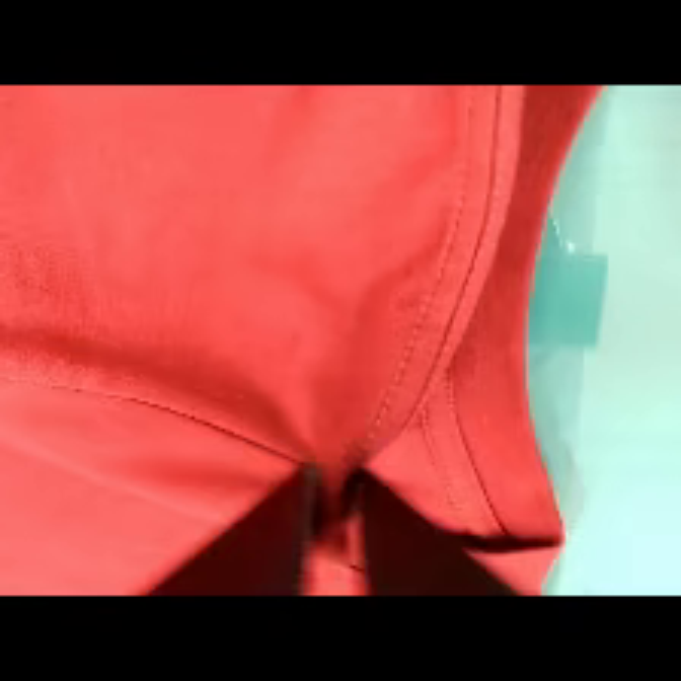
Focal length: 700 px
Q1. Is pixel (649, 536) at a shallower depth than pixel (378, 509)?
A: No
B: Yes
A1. A

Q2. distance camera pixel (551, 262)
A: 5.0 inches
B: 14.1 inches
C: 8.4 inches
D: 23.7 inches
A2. C

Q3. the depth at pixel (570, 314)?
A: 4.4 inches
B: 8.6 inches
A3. B

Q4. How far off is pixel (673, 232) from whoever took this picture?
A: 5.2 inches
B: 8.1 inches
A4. B

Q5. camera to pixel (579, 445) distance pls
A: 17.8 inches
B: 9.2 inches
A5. B

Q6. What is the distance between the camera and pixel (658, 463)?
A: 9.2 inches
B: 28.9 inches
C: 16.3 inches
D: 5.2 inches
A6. A

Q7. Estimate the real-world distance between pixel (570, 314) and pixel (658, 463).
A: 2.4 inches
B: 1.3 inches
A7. A

